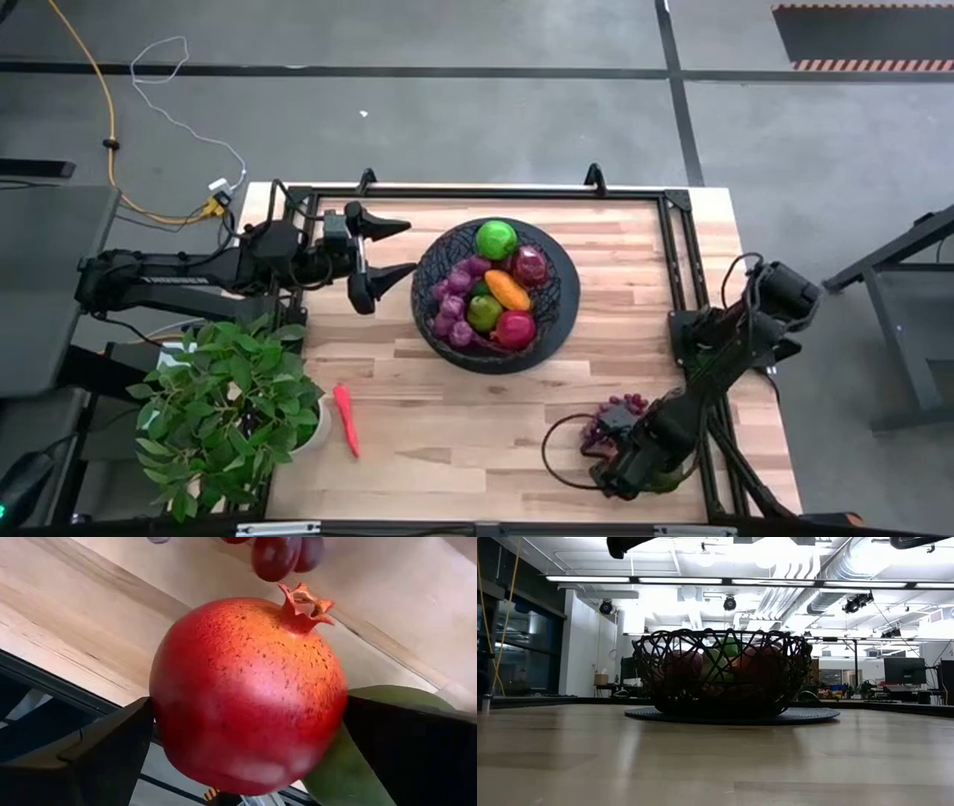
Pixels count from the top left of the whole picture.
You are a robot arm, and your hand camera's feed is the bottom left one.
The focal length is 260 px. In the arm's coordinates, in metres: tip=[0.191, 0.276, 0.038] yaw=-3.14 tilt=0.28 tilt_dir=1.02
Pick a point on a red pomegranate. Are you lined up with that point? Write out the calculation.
Red pomegranate: pixel (249, 694)
Spot straight below the gripper: (249, 706)
Error right in the picture ≈ 0.000 m
Error up in the picture ≈ 0.025 m
Picture right, in the arm's axes = (cos(yaw), sin(yaw)) = (cos(-3.14), sin(-3.14)) = (-1.000, -0.002)
Picture up, in the arm's axes = (-sin(yaw), cos(yaw)) = (0.002, -1.000)
Move = error right · picture right + error up · picture up = 0.000 · (-1.000, -0.002) + 0.025 · (0.002, -1.000) = (0.000, -0.025) m
New position = tip + move = (0.191, 0.276) + (0.000, -0.025) = (0.191, 0.251) m
Length of the move = √(0.000² + (-0.025)²) = 0.025 m
Lined up (within 0.02 m)? 0.025 ≥ 0.02, so no
